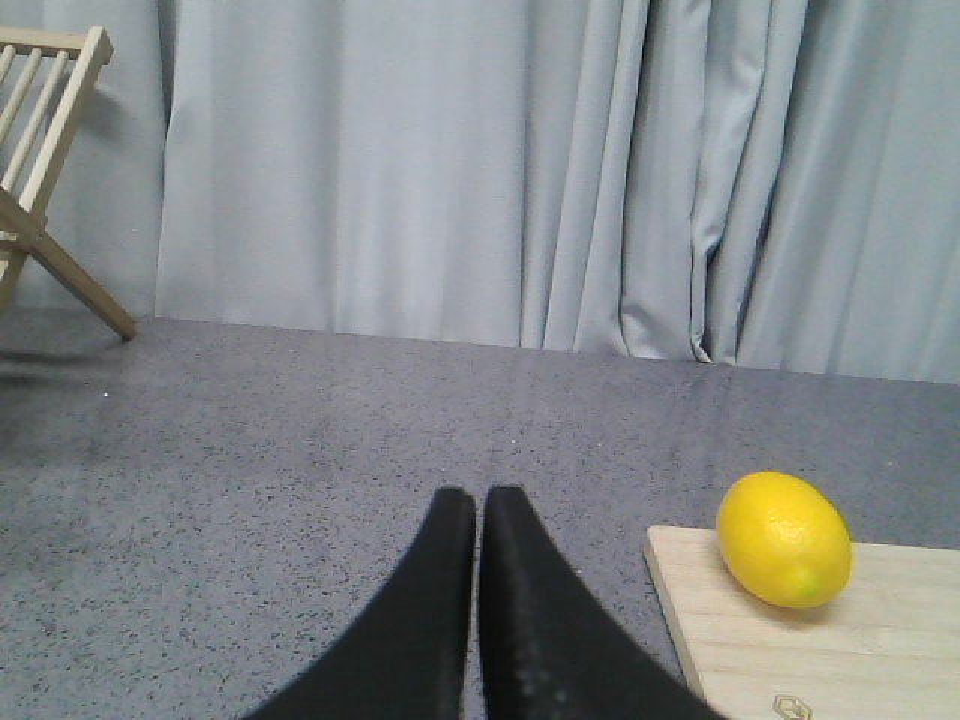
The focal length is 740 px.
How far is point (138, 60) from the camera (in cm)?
68.0
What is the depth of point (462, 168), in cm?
72.8
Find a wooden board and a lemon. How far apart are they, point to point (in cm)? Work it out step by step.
Wooden board: at (875, 656), depth ≈ 39.3 cm
Lemon: at (782, 533), depth ≈ 39.9 cm
Offset across the image ≈ 7.8 cm
Depth offset = 39.9 - 39.3 = 0.6 cm
Straight-line distance = √(offset across the image² + depth offset²) = √(7.8² + 0.6²) = 7.8 cm
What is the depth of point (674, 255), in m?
0.75
